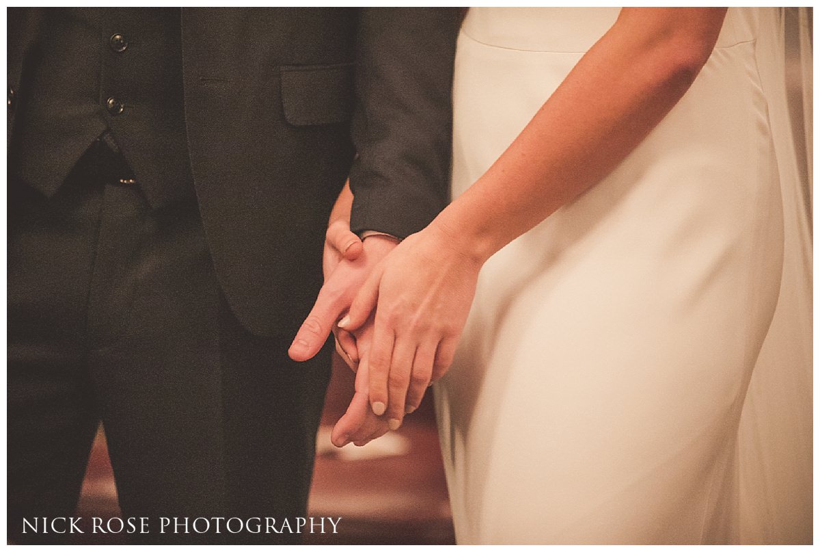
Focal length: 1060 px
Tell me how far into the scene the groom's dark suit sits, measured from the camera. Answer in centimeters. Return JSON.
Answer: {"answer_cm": 102.1}
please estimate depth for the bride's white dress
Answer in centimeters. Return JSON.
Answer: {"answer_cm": 89.8}
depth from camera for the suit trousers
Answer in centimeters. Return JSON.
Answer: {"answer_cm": 102.6}
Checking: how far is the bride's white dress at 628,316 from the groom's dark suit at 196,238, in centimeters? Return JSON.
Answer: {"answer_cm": 41.7}
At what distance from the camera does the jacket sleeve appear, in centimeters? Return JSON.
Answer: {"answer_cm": 98.7}
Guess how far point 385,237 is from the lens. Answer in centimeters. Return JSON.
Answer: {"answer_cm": 97.9}
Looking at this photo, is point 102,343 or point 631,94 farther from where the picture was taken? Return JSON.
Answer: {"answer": "point 102,343"}
